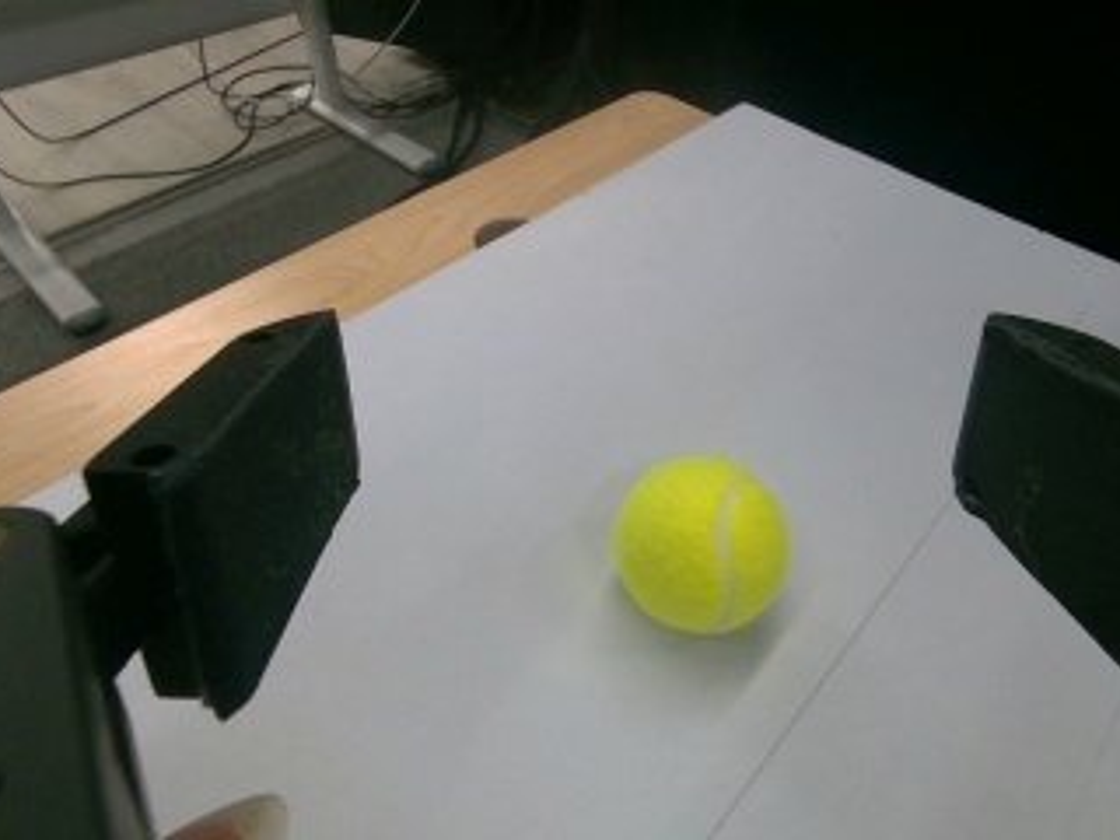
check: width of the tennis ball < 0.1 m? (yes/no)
yes
